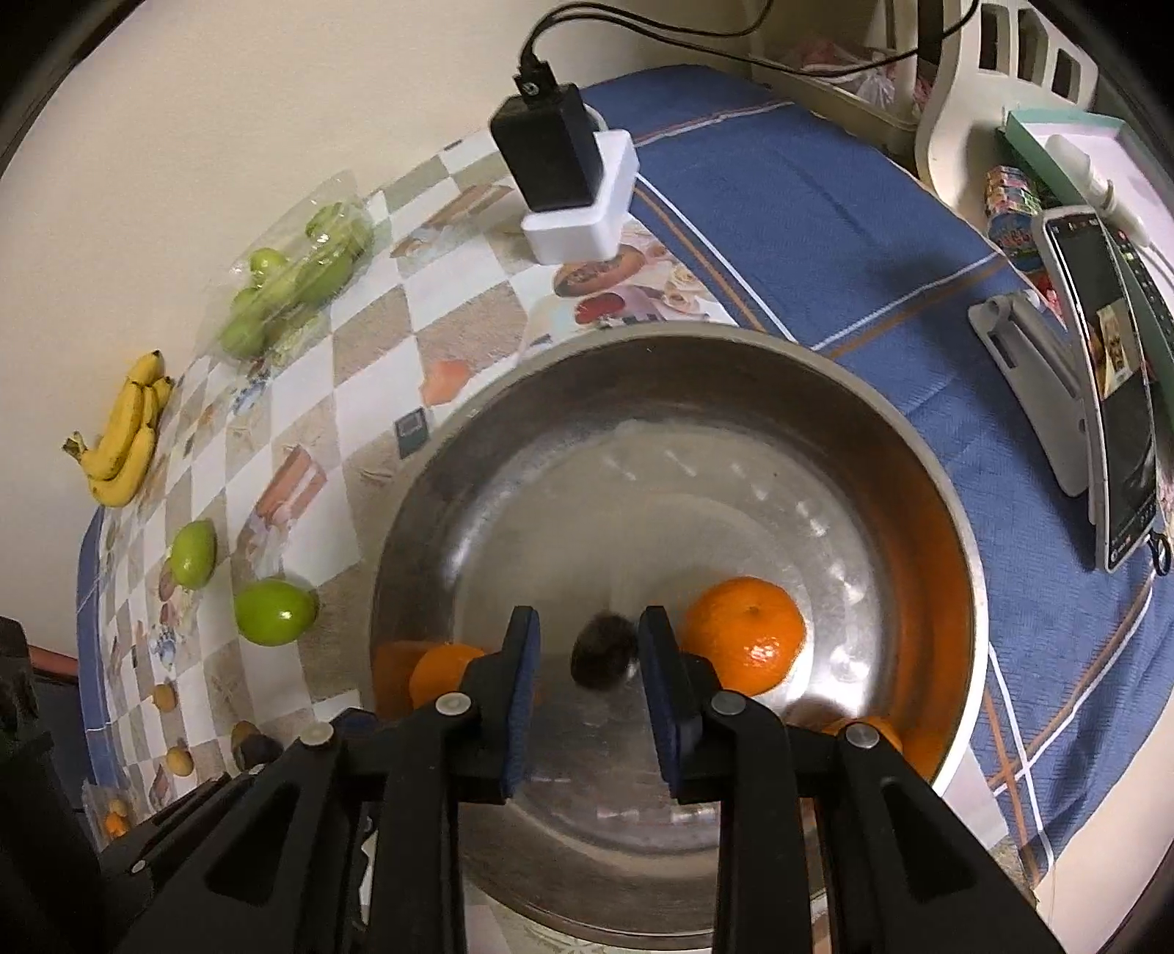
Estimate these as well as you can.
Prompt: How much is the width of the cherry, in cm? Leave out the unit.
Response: 2.4

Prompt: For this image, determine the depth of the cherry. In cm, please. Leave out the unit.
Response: 16.8

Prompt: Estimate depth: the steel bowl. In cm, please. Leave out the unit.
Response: 13.7

